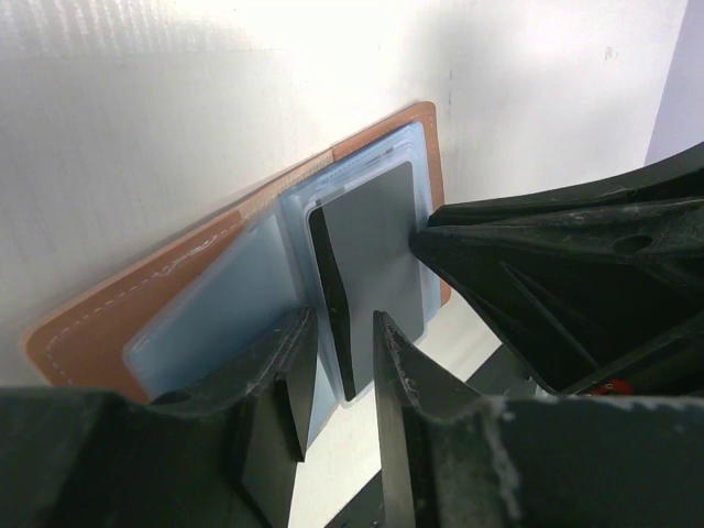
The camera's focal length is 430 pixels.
Which way is the card holder at (88, 336), left or right of the gripper jaws? Use a full sentence. Measured against the claw, the card holder at (88, 336) lies left.
